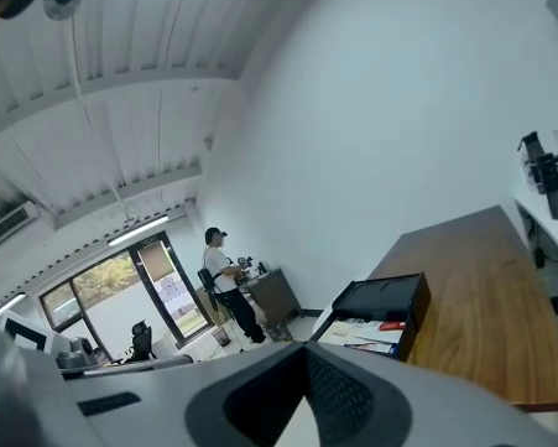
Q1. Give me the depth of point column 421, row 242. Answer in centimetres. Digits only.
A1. 73.9

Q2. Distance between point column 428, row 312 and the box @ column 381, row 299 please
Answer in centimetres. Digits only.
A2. 12.0

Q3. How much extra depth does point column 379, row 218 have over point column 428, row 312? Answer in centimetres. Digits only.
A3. 79.5

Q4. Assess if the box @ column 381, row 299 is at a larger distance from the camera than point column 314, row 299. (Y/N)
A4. N

